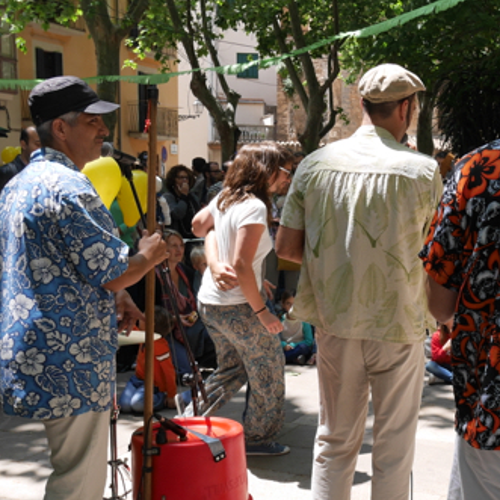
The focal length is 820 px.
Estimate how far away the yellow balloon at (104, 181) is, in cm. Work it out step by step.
Edge pixels: (85, 164), (111, 203)
Actual span ≈ 22.0 cm
Span in the image = √((111 - 85)² + (203 - 164)²) = 47 px
Depth = focal length × actual span / span in the image = 820 × 22.0 / 47 = 383.8 cm
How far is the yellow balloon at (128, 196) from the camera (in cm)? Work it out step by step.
Edge pixels: (132, 170), (131, 226)
Actual span ≈ 30.3 cm
Span in the image = √((132 - 131)² + (226 - 170)²) = 56 px
Depth = focal length × actual span / span in the image = 820 × 30.3 / 56 = 443.7 cm
